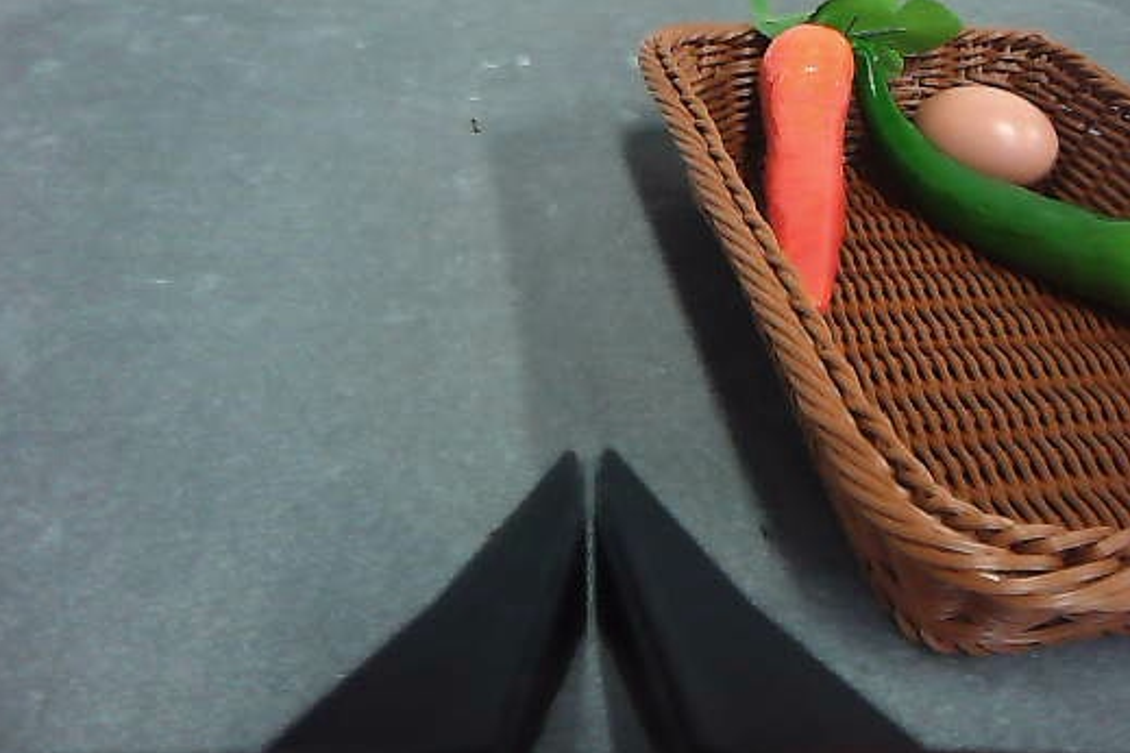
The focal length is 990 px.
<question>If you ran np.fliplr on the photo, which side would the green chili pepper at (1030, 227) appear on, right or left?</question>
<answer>Left.</answer>
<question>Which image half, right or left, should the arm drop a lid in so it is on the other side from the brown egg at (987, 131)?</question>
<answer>Left.</answer>
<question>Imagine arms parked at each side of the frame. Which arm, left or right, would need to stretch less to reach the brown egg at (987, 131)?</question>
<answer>Right.</answer>
